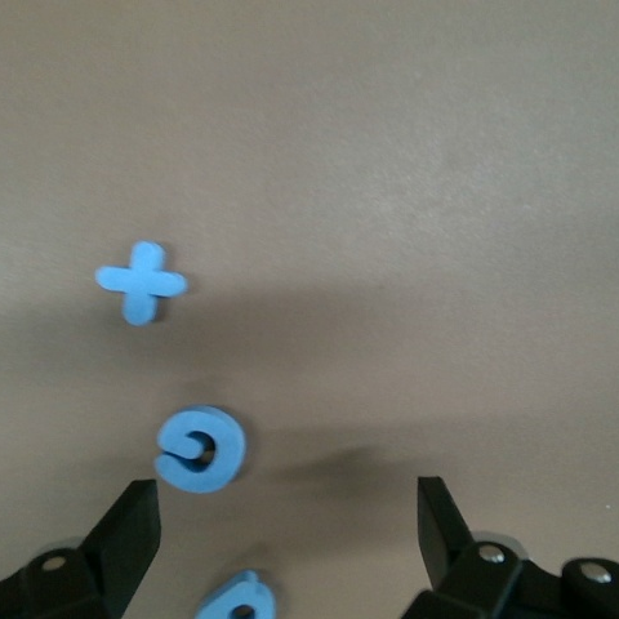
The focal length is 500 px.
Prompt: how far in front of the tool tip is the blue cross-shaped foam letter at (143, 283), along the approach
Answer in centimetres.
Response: 2.3 cm

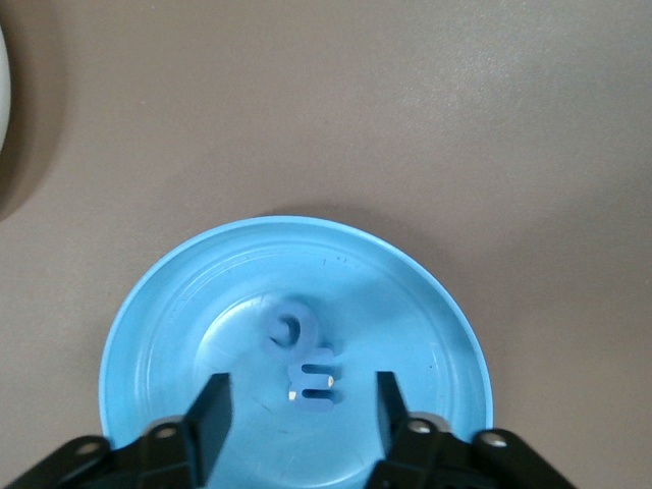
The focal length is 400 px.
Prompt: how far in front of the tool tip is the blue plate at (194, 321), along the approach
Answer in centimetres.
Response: 5.0 cm

